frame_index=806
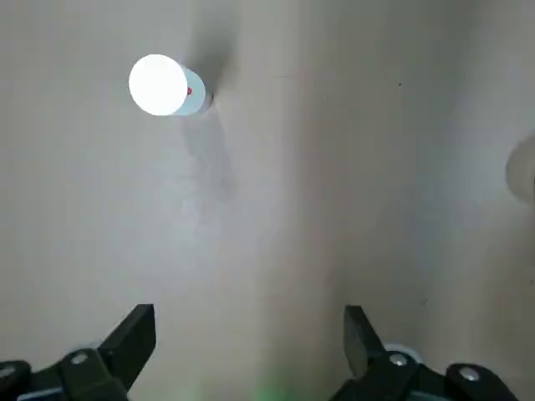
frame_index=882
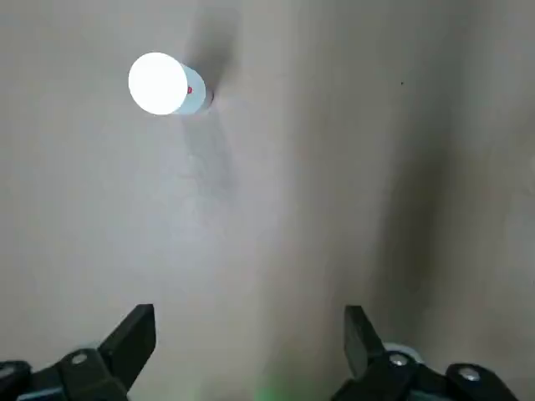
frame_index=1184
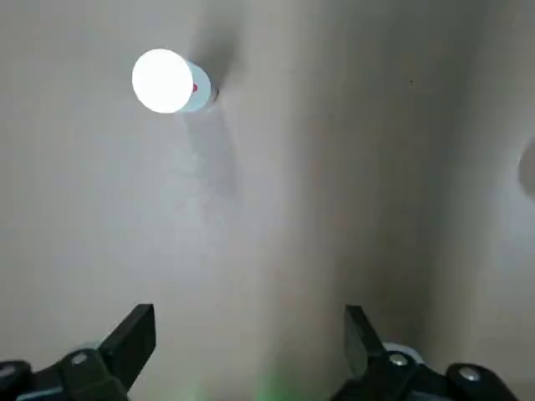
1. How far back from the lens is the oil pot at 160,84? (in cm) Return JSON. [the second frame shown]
{"result_cm": 32.3}
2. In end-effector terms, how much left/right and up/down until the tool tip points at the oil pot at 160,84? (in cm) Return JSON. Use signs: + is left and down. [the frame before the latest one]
{"left_cm": 10.4, "down_cm": -14.9}
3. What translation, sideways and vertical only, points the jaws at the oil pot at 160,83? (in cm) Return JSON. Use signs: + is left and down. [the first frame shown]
{"left_cm": 10.5, "down_cm": -15.0}
